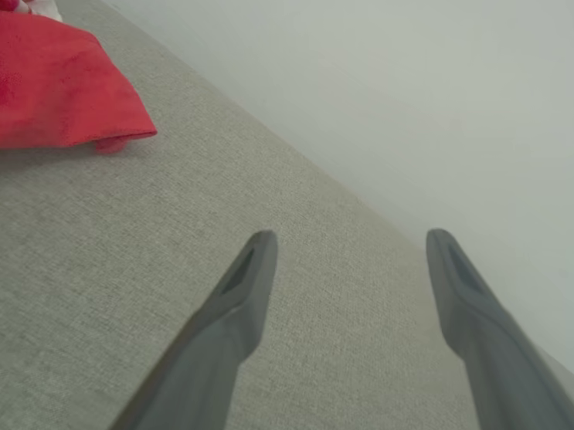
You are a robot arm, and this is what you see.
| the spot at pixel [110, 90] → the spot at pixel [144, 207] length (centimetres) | 7.4 |
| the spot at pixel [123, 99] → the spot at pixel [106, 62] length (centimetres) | 2.3 |
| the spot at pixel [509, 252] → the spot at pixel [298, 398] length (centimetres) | 58.8 |
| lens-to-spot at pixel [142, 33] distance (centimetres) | 43.0 |
